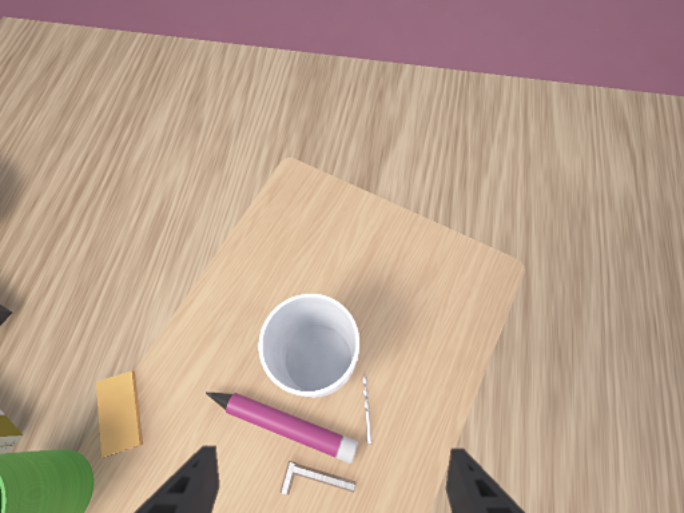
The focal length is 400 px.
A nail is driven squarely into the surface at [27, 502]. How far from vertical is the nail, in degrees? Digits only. 89
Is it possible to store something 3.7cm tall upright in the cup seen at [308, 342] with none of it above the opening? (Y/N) Y
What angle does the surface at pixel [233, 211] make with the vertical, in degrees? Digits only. 89
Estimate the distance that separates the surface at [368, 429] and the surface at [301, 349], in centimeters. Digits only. 8.6
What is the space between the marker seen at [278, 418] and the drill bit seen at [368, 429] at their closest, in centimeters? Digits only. 0.8
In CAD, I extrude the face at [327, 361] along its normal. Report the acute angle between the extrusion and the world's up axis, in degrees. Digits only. 0
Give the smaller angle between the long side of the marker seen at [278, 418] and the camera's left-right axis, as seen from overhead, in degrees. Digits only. 20
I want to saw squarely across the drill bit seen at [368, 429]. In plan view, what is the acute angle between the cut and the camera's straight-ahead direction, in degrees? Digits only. 87
